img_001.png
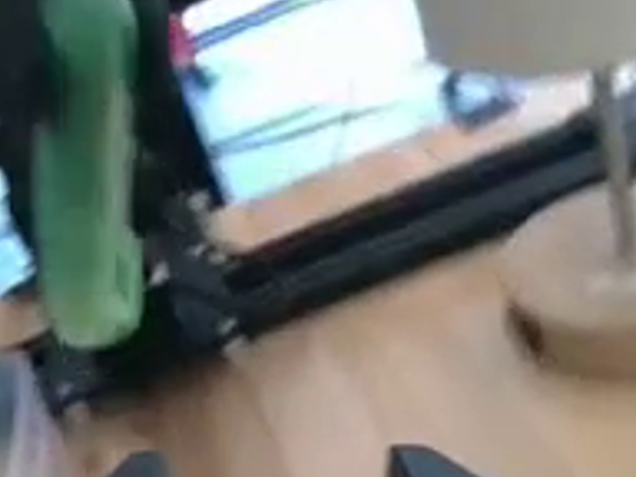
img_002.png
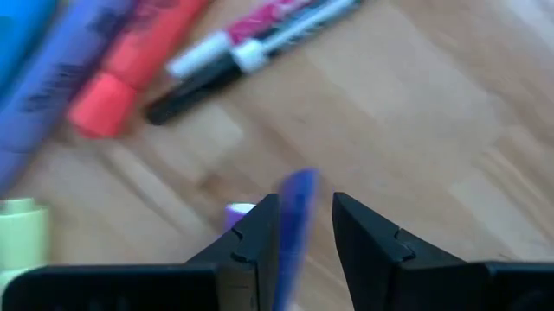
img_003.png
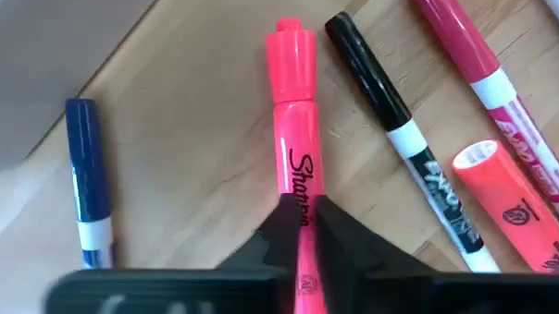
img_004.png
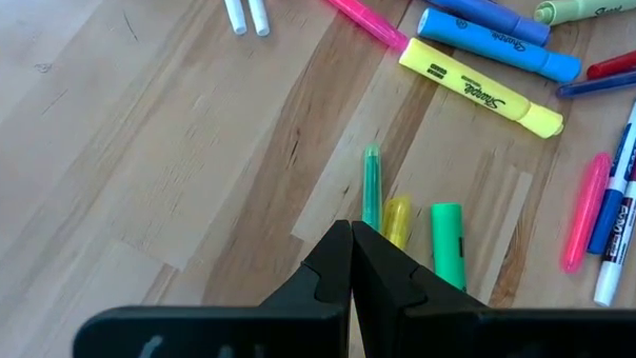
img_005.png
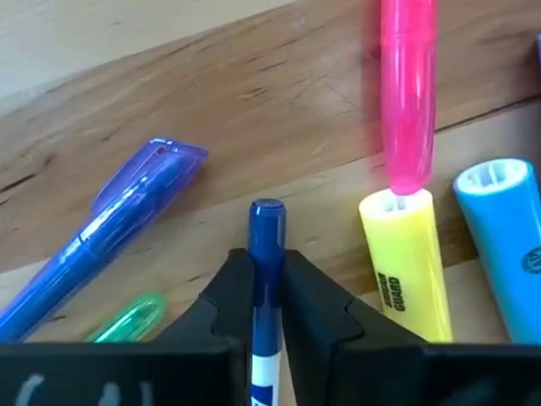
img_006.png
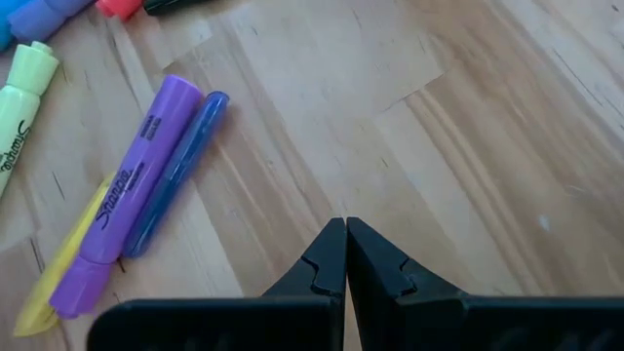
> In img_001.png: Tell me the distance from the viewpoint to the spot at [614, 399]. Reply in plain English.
It's about 0.546 metres away.
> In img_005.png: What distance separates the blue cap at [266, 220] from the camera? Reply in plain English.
The camera is 0.097 metres from the blue cap at [266, 220].
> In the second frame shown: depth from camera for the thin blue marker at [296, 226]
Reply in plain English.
The thin blue marker at [296, 226] sits about 0.128 metres away.
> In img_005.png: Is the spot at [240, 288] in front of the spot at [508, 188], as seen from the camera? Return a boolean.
True
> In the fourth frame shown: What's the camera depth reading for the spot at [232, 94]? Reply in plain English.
The spot at [232, 94] sits about 0.220 metres away.
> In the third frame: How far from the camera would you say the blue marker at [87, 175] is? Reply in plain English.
Around 0.110 metres.
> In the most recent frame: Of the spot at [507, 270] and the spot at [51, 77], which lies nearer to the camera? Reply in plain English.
The spot at [507, 270], I think.
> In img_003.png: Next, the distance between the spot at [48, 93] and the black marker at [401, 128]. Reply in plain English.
The distance is about 0.122 metres.
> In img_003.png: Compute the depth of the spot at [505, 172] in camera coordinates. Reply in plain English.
The depth is 0.108 metres.
